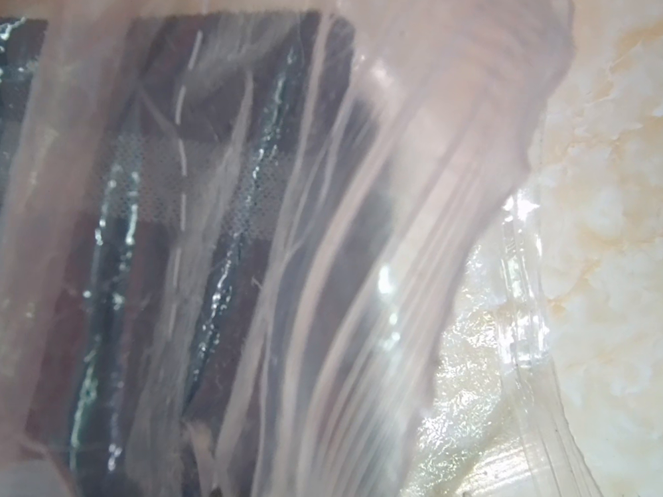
**Question:** How distant is the spot at column 555, row 168 from the spot at column 654, row 443? Report lengths in centimetres.
**Answer:** Approximately 15.3 cm

**Question:** Checking: how far is the spot at column 533, row 385 from my camera right now? Report lengths in centimetres.
**Answer:** Approximately 27.9 cm

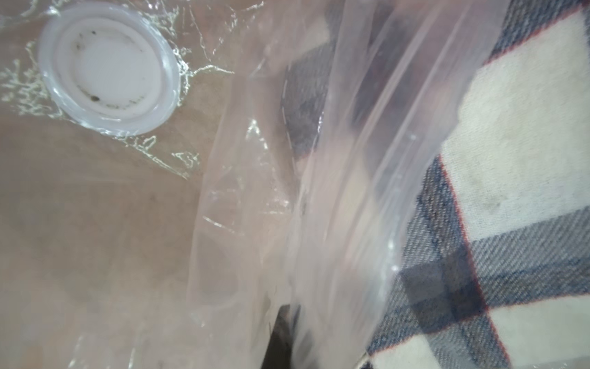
**Question:** How distant is the spot at column 495, row 104 from the spot at column 312, row 335? Report lengths in centimetres.
**Answer:** Approximately 12.5 cm

**Question:** Checking: how far is the spot at column 487, row 197 from my camera right now? Report lengths in centimetres.
**Answer:** Approximately 12.0 cm

